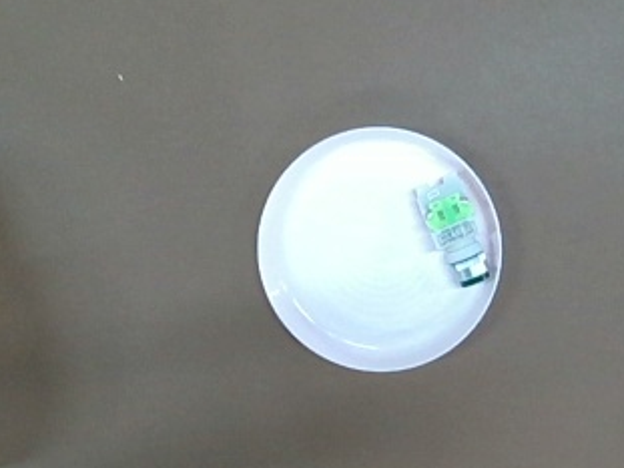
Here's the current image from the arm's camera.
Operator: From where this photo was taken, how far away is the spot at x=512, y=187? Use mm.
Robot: 583 mm
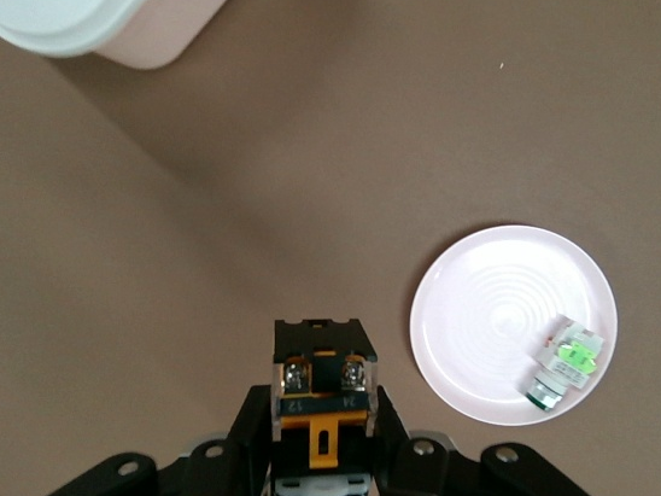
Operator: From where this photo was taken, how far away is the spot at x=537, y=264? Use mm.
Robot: 419 mm
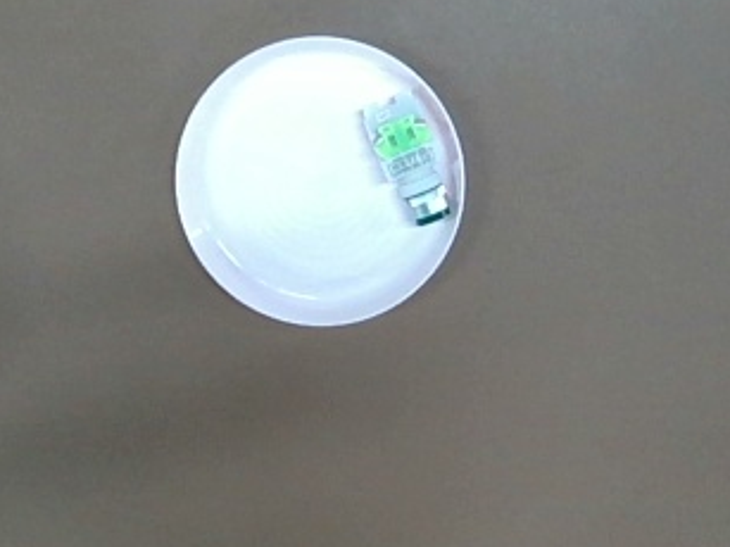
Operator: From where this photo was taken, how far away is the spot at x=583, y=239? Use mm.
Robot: 603 mm
